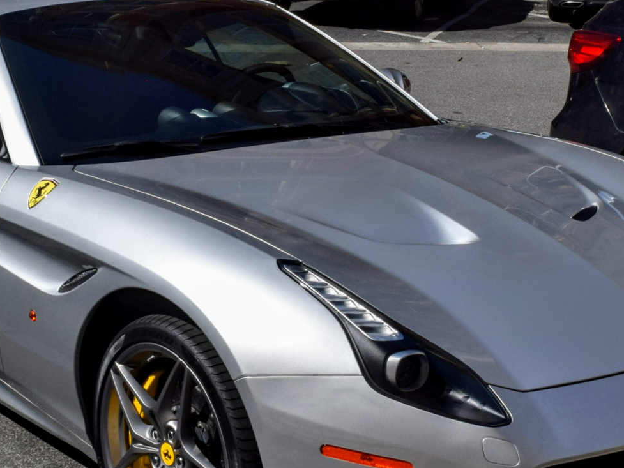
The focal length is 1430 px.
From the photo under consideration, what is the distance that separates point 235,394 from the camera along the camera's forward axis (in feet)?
11.1

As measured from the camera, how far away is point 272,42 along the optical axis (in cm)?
509

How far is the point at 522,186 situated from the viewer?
13.8ft

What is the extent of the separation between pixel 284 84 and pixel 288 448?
1.90 meters

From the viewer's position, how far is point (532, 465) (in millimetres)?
3128

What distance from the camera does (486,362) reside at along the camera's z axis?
129 inches

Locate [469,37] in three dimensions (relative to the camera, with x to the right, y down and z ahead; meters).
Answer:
(1.75, -2.18, 15.77)

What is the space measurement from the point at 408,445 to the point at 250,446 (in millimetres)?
411

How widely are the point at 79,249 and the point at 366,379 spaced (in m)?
1.03

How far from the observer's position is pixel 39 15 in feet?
16.1

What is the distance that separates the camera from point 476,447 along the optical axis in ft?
10.3

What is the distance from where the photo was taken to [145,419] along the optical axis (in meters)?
3.75

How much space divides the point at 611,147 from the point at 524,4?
13.4 metres

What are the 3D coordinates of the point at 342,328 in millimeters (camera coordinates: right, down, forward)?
(70, 217, 3294)

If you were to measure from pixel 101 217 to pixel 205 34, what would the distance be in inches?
50.1

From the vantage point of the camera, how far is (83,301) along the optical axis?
3.85m

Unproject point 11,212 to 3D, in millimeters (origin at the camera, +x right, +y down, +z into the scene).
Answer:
(-876, -64, 4148)
